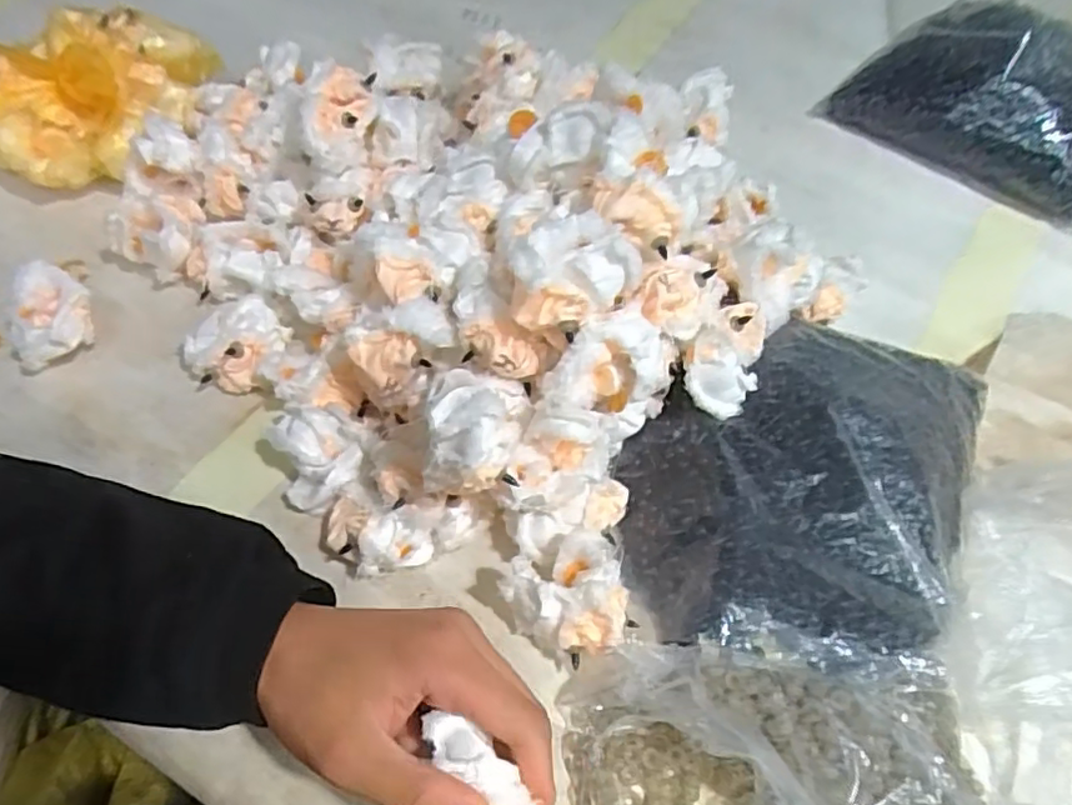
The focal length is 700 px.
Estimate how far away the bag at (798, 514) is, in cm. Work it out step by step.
Edges: (613, 474), (969, 474)
Actual size ≈ 19.4 cm
Apparent size = 969 - 613 = 356 px
Depth = focal length × actual size / apparent size = 700 × 19.4 / 356 = 38.1 cm
